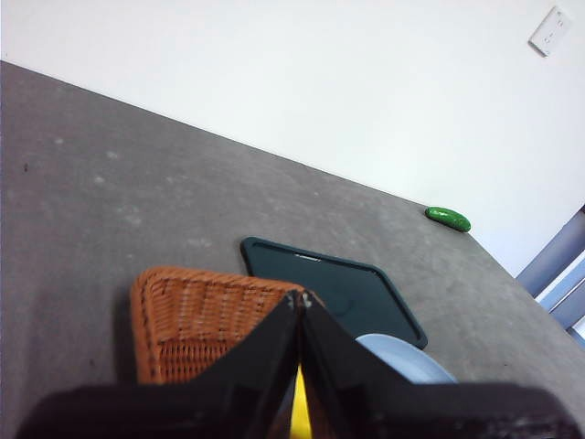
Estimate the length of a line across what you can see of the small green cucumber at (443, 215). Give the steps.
Real span ≈ 14.1 cm
Opposite edges: (426, 208), (471, 227)
Span in the image = √((471 - 426)² + (227 - 208)²) = 49 px
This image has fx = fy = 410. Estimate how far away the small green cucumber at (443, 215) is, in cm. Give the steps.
Depth = focal length × real span / span in the image = 410 × 14.1 / 49 = 118.0 cm
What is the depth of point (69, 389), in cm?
30.1
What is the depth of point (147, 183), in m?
0.56
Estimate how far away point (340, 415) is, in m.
0.07
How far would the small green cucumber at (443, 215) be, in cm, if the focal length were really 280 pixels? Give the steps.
Depth = focal length × real span / span in the image = 280 × 14.1 / 49 = 80.6 cm
